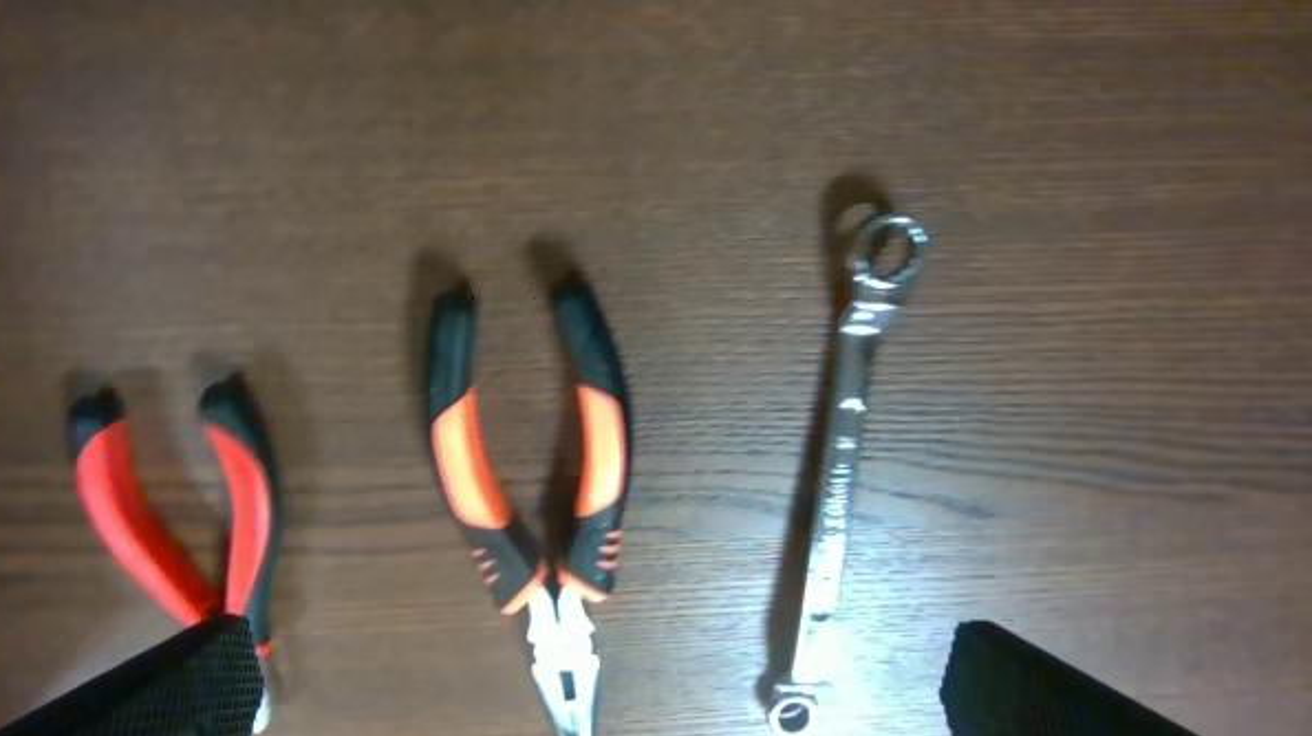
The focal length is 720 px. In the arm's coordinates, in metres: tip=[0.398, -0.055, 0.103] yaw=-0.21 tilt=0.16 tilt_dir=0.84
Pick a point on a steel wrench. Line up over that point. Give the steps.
Steel wrench: pixel (847, 444)
Where the gripper would land: (569, 405)
Offset right in the picture ≈ 0.078 m
Offset up in the picture ≈ -0.010 m
Picture right, in the arm's axes = (cos(yaw), sin(yaw)) = (cos(-0.21), sin(-0.21)) = (0.978, -0.208)
Picture up, in the arm's axes = (-sin(yaw), cos(yaw)) = (0.208, 0.978)
Move = offset right × picture right + offset up × picture up = 0.078 × (0.978, -0.208) + (-0.010) × (0.208, 0.978) = (0.074, -0.026) m
Target = tip + move = (0.398, -0.055) + (0.074, -0.026) = (0.472, -0.081) m
Distance to move = √(0.074² + (-0.026)²) = 0.078 m
Lined up already (within 0.02 m)? 0.078 ≥ 0.02, so no
